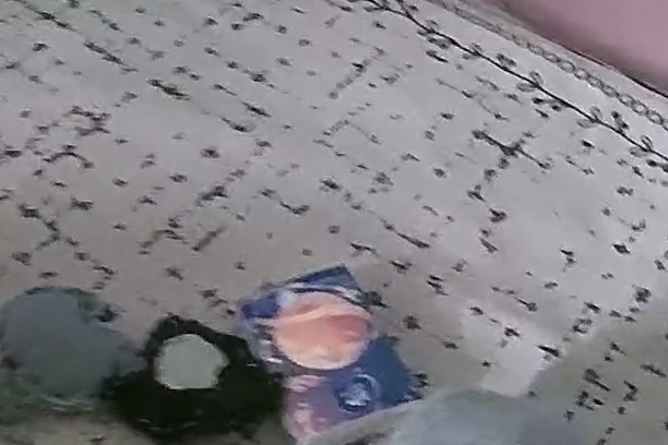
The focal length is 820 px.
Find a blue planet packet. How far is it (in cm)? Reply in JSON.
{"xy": [310, 332], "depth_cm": 31.6}
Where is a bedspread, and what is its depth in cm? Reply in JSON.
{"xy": [219, 100], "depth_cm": 43.0}
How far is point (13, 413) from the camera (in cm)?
29.3
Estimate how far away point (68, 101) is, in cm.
41.9
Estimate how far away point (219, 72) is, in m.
0.446
